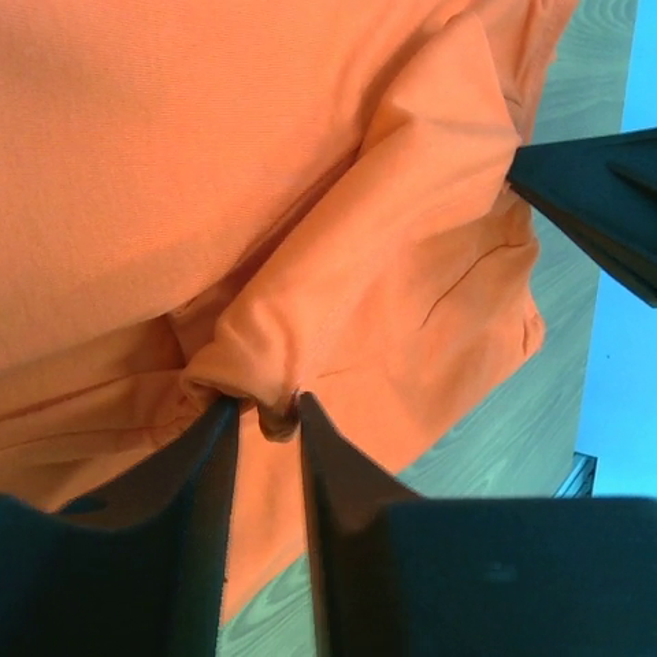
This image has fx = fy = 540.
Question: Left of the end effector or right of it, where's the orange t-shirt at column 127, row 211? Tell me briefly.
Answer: Left, no doubt.

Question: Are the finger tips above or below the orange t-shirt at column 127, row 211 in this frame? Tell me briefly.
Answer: The finger tips appear below the orange t-shirt at column 127, row 211 in the frame.

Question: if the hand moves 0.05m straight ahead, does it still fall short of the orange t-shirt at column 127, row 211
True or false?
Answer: False.

